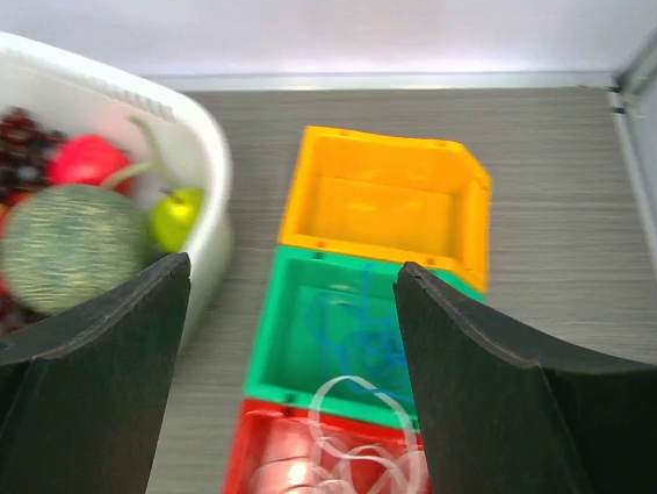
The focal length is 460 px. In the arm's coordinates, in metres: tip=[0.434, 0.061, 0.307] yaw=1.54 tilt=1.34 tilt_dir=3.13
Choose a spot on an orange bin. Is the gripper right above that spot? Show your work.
Orange bin: pixel (384, 209)
Spot straight below the gripper: (323, 378)
Error right in the picture ~ 0.066 m
Error up in the picture ~ 0.163 m
Picture right, in the arm's axes = (cos(yaw), sin(yaw)) = (cos(1.54), sin(1.54)) = (0.031, 1.000)
Picture up, in the arm's axes = (-sin(yaw), cos(yaw)) = (-1.000, 0.031)
Move = error right * picture right + error up * picture up = 0.066 * (0.031, 1.000) + 0.163 * (-1.000, 0.031) = (-0.161, 0.071) m
Target = tip + move = (0.434, 0.061) + (-0.161, 0.071) = (0.273, 0.132) m
Length of the move = sqrt((-0.161)**2 + 0.071**2) = 0.176 m
Lined up (within 0.02 m)? 0.176 >= 0.02, so no
